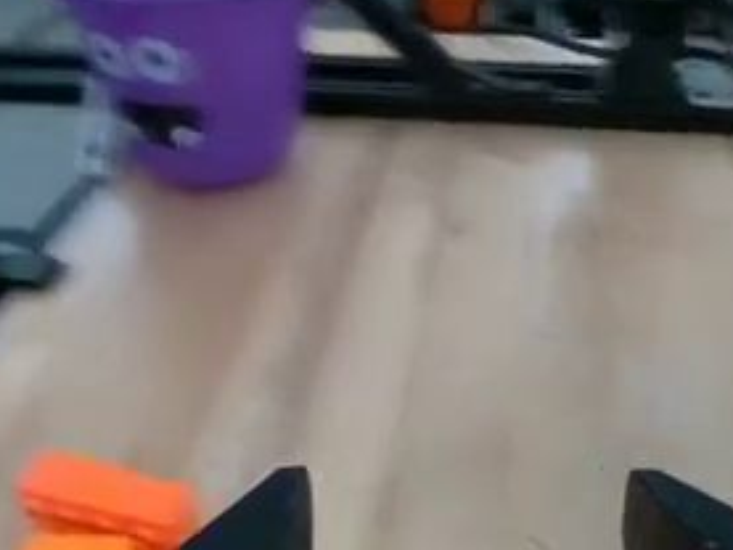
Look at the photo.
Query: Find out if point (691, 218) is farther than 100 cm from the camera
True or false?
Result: False
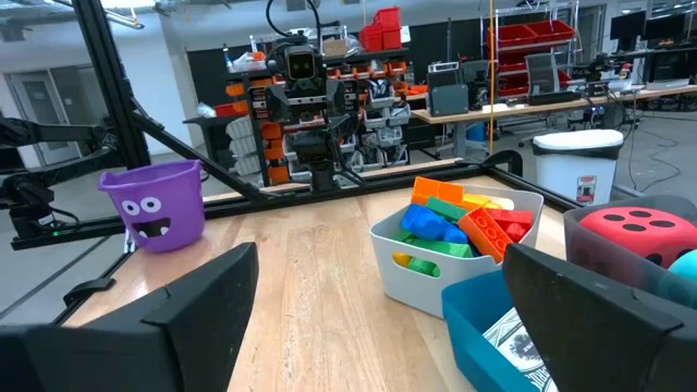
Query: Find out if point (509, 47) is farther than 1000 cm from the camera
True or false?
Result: False
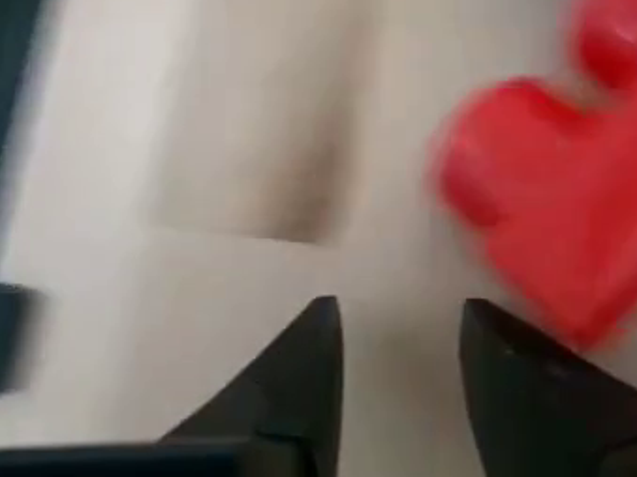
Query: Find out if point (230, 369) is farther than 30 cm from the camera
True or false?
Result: False
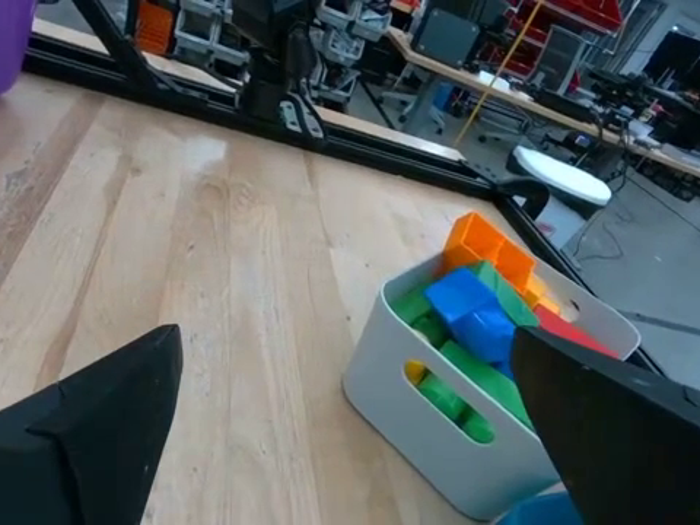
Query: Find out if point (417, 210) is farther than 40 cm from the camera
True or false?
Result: True
